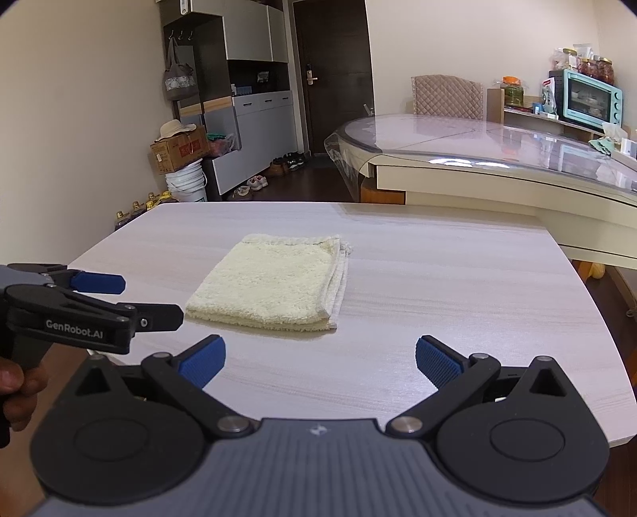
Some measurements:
> How far is the point at (554,172) to the point at (141,164), in centimeters? Tell me briefly.
Estimated: 232.4 centimeters.
> How far is the point at (544,375) to the point at (267,407), in centimeters? Tell me briefly.
Estimated: 17.6 centimeters.
> How far is the point at (121,57) to the point at (258,327), in centimeters? Tell me briefly.
Estimated: 232.9 centimeters.
> Estimate the camera's range to the point at (267,407). [centimeters] Tell me briefly.
Looks like 19.1 centimeters.
> Estimate the distance from the camera to the point at (554,172). [centimeters] Tell me briefly.
The point at (554,172) sits about 34.0 centimeters away.
> From this vantage point, how far off is the point at (258,327), in centimeters? Tell me briefly.
26.0 centimeters from the camera.
> How far into the scene is the point at (353,123), counting from the camera, in centimeters? Tell me briefly.
The depth is 75.6 centimeters.
